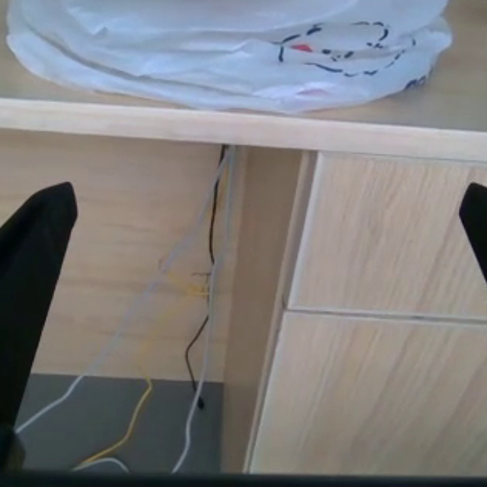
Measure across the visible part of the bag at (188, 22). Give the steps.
True size ≈ 26.1 cm
Opposite edges: (8, 22), (446, 22)
Size in the image = 446 - 8 = 438 px
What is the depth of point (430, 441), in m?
0.47
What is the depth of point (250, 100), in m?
0.27
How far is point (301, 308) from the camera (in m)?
0.37
